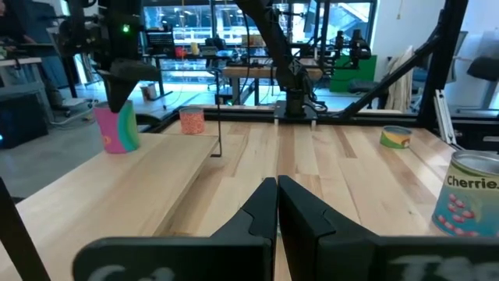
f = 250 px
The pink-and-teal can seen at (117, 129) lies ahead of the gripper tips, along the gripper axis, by 0.32 m.
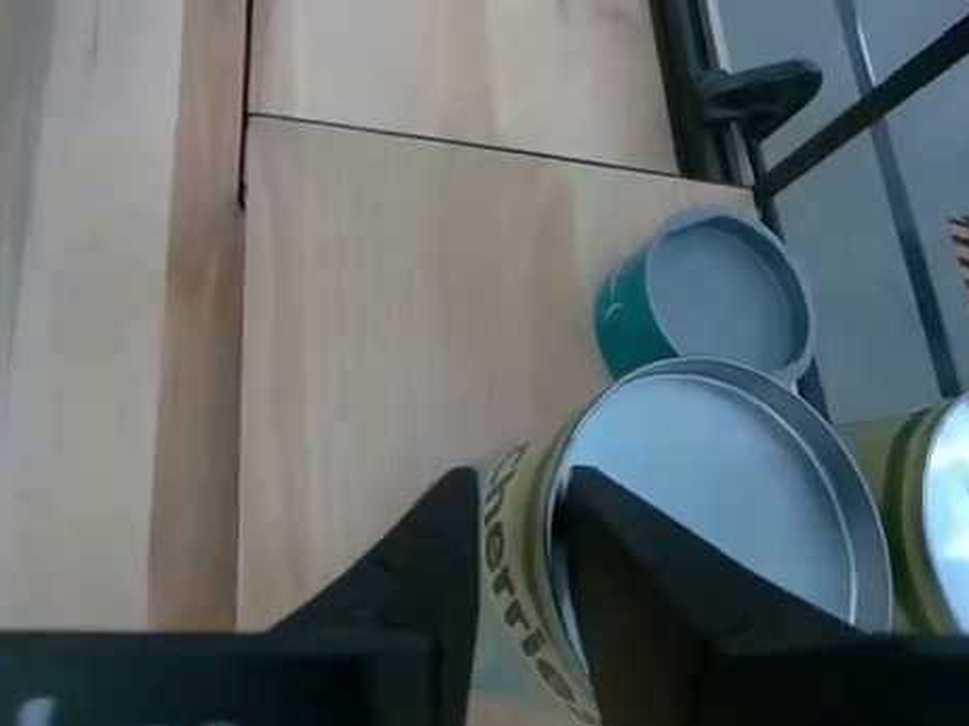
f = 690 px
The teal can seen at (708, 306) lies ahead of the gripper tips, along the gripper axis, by 0.12 m.
